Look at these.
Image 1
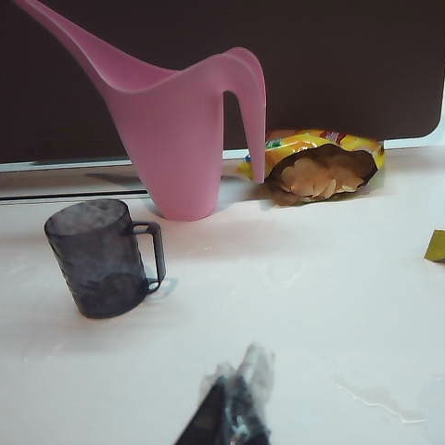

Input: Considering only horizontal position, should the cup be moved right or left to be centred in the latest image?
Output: right
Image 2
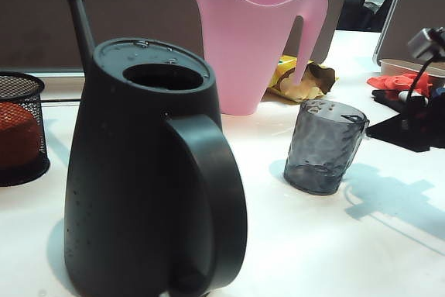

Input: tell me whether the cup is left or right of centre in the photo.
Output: right
